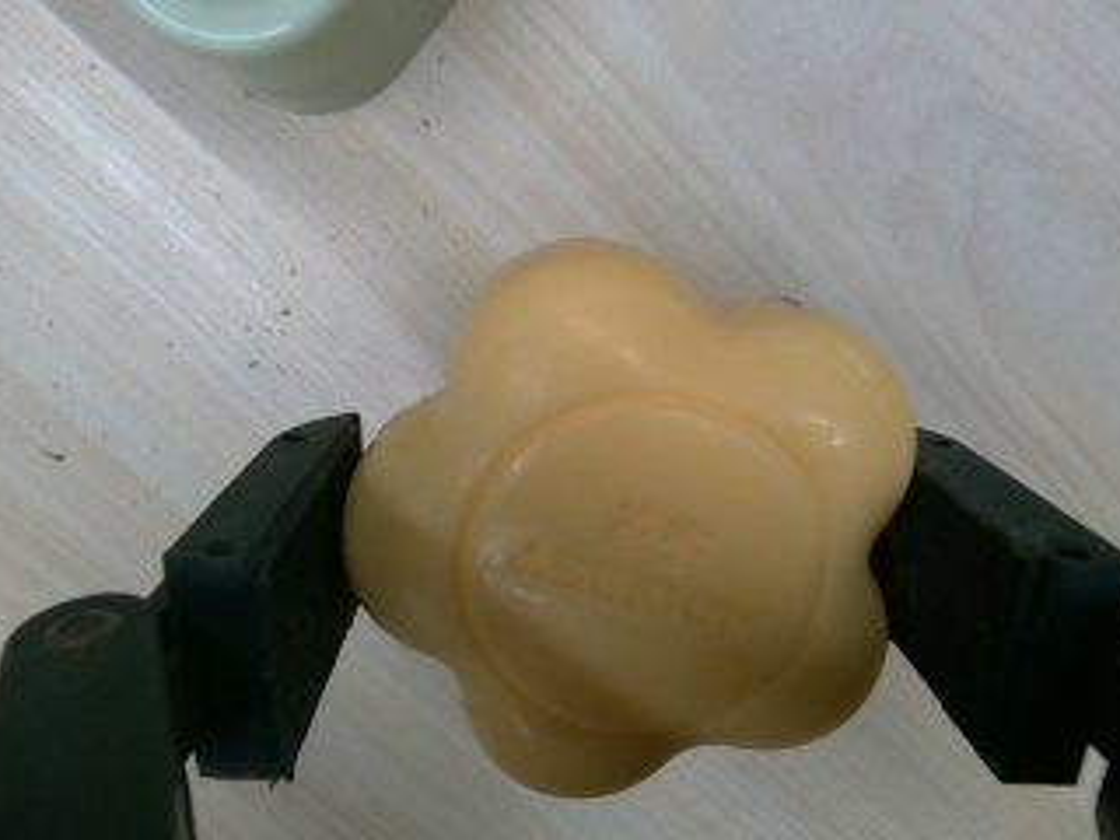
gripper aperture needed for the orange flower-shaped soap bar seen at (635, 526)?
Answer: Best guess: 2.3 in.
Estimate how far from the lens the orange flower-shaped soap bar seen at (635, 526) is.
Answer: Roughly 2.9 in.
